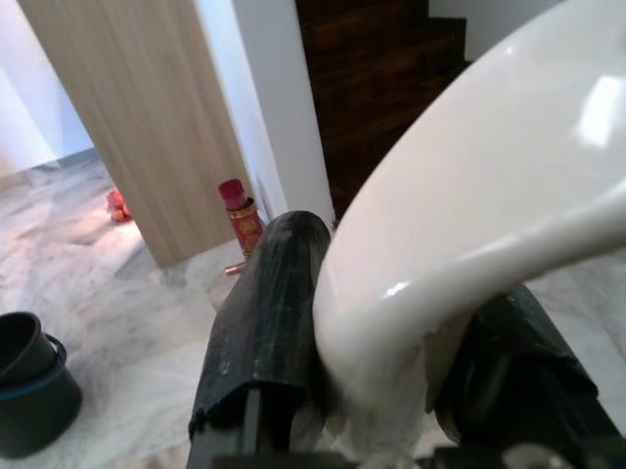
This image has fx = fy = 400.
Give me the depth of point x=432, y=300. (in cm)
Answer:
6.0 centimetres or so.
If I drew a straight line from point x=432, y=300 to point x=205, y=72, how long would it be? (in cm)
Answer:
Close to 132.5 centimetres.
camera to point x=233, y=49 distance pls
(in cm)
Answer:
It's roughly 96.1 centimetres from the lens.
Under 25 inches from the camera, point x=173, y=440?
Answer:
No.
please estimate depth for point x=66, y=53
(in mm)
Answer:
About 1069 millimetres from the camera.
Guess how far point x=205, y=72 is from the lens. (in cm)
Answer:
Depth: 123.2 centimetres.
